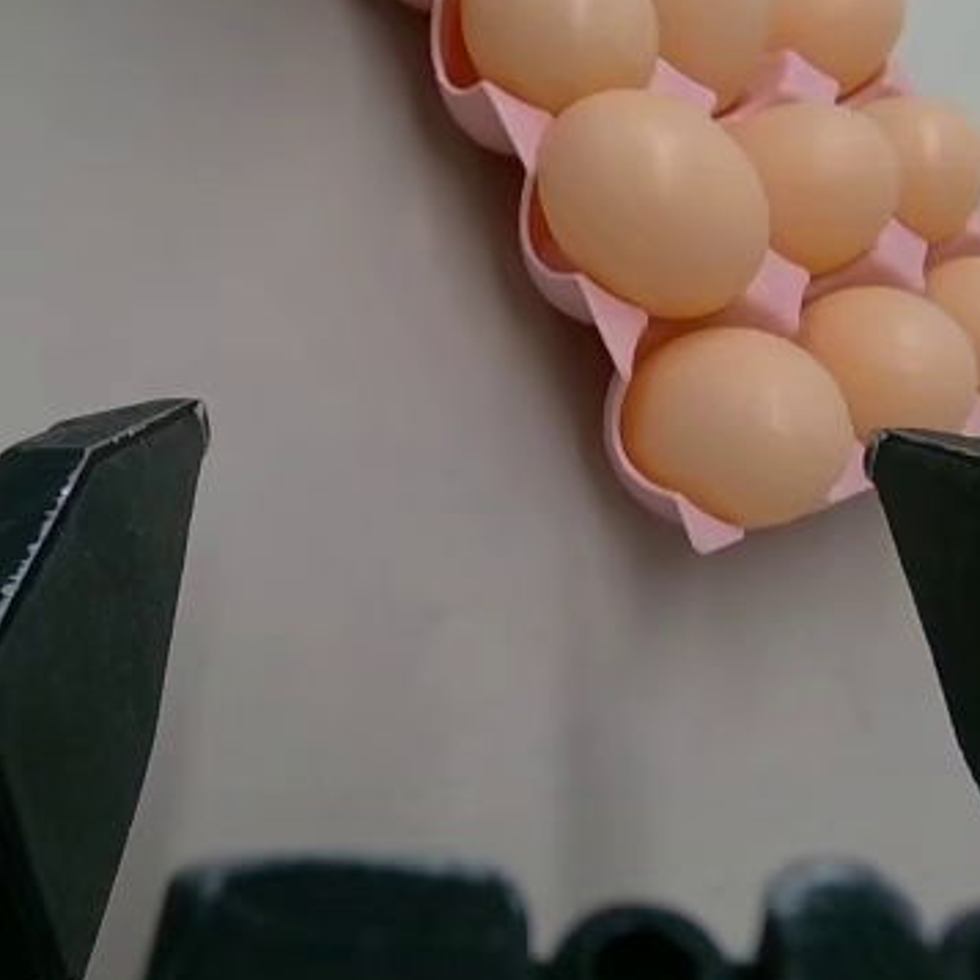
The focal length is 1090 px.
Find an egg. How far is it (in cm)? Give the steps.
Pixel: (651, 196)
Endpoints: (552, 124), (754, 275)
Size in pixels = sqrt((754 - 552)^2 + (275 - 124)^2) = 252 px
True size ≈ 4.8 cm
Depth = focal length * true size / size in pixels = 1090 * 4.8 / 252 = 20.8 cm
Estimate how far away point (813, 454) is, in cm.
19.5
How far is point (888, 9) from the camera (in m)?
0.272
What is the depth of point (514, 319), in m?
0.229
